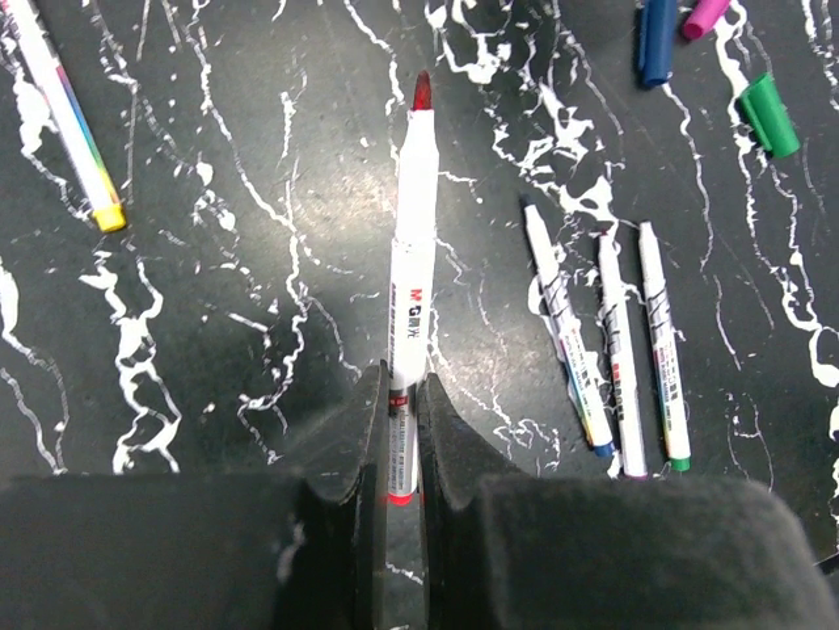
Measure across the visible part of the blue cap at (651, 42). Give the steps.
Physical size ≈ 1.5 cm
Edges: (640, 42), (673, 44)
Apparent size = sqrt((673 - 640)^2 + (44 - 42)^2) = 33 px
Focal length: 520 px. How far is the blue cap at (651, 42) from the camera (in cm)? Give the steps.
Depth = focal length * physical size / apparent size = 520 * 1.5 / 33 = 23.6 cm
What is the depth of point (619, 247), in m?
0.26
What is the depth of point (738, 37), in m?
0.26
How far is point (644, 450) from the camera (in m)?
0.27
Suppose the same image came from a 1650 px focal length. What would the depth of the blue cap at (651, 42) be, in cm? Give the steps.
Depth = focal length * physical size / apparent size = 1650 * 1.5 / 33 = 75.0 cm
